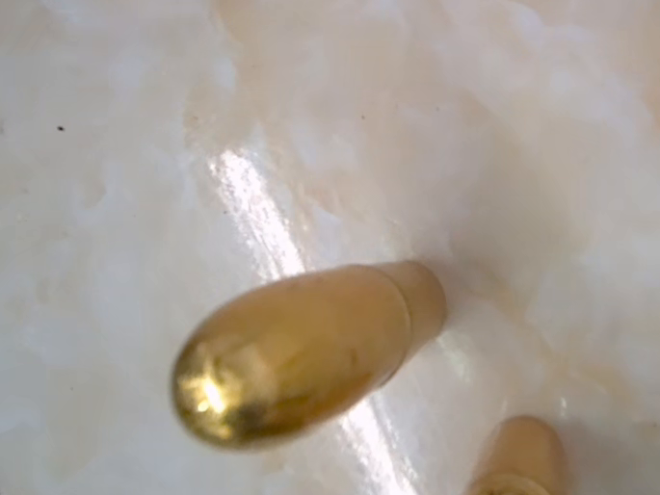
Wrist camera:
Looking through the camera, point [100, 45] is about 17 centimetres away.
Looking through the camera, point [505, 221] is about 13 centimetres away.
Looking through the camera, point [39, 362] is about 17 centimetres away.
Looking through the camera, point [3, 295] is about 18 centimetres away.
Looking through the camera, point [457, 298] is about 14 centimetres away.
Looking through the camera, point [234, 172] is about 16 centimetres away.
